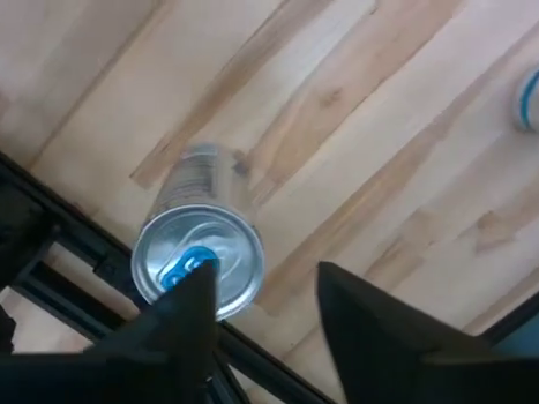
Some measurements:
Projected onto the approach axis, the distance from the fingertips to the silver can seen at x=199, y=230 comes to 1.4 inches.
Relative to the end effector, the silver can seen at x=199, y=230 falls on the left.
